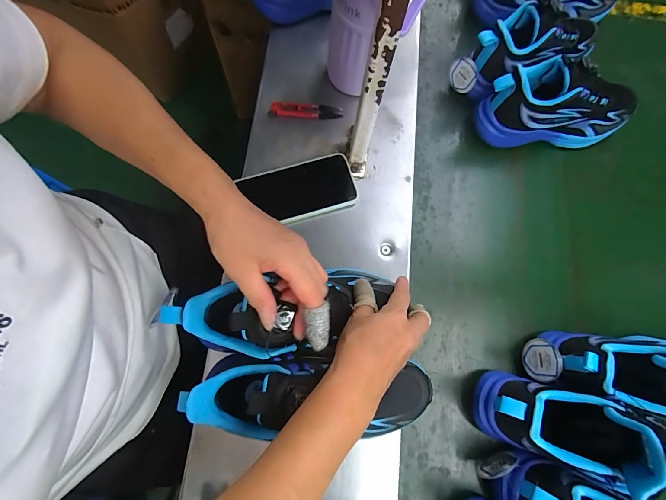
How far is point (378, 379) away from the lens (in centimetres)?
26.5

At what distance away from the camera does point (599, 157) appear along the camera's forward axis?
531 mm

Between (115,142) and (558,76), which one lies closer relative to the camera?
(115,142)

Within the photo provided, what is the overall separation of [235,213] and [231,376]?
0.153 m

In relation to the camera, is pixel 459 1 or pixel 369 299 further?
pixel 459 1

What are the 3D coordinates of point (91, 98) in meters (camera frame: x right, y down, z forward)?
(-0.190, -0.120, 0.261)

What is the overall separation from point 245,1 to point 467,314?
2.922 ft

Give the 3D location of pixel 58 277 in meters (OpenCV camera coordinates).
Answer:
(-0.176, 0.018, 0.211)

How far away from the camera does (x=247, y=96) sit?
1.165 meters

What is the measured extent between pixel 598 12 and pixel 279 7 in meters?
0.541

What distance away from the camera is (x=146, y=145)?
261 mm

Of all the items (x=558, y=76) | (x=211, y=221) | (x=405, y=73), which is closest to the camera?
(x=211, y=221)

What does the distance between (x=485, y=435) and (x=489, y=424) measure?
0.046m

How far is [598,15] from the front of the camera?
1.865 ft

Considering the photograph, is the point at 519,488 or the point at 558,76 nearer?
the point at 519,488

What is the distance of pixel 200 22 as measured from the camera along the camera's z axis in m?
1.228

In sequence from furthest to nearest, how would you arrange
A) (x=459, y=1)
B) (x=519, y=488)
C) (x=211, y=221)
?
(x=459, y=1)
(x=519, y=488)
(x=211, y=221)

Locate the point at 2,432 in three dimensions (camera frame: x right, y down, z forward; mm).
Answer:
(-170, 94, 169)

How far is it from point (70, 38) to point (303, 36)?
1.163ft

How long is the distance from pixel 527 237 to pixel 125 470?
605 millimetres

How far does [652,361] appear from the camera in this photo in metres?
0.360

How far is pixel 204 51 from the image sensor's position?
124.3cm

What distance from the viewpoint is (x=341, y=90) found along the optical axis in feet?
1.619
